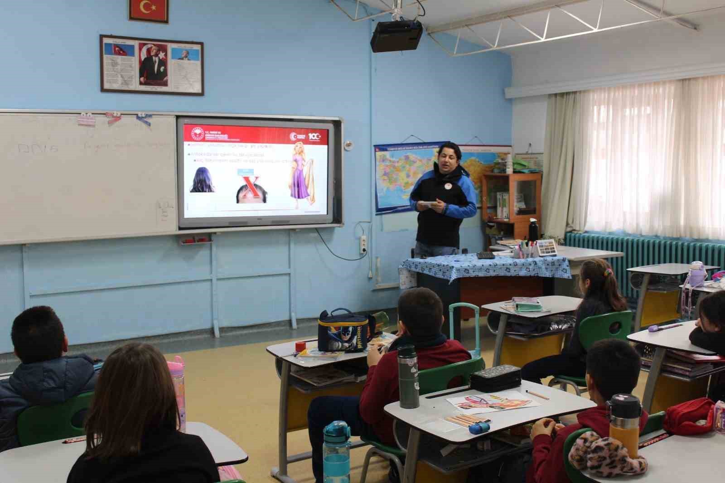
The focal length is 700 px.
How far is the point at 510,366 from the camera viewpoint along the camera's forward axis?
2.71m

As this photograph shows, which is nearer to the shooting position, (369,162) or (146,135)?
(146,135)

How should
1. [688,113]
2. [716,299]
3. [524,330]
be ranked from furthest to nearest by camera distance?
[688,113] > [524,330] > [716,299]

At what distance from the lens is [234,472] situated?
2.35 m

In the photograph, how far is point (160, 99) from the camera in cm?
602

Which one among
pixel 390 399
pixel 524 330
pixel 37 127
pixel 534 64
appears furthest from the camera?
pixel 534 64

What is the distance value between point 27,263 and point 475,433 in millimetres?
4625

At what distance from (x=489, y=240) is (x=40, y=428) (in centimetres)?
641

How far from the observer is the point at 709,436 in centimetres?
219

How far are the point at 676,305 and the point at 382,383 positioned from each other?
4076mm

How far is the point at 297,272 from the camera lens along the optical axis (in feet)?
22.6

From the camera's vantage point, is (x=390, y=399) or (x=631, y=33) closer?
(x=390, y=399)

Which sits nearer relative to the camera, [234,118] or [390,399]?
[390,399]

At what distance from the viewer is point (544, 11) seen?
653cm

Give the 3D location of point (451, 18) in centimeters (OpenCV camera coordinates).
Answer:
(91, -228, 713)

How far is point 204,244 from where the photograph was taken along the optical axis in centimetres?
636

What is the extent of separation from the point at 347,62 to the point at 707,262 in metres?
3.93

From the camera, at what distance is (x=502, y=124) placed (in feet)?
27.1

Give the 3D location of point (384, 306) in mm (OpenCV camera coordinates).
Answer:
(241, 702, 7484)

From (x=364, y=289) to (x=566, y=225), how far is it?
94.8 inches

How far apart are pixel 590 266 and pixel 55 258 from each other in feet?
13.9

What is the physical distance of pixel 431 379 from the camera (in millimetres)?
2623

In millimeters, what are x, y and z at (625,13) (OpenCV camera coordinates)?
(2404, -2081, 6367)
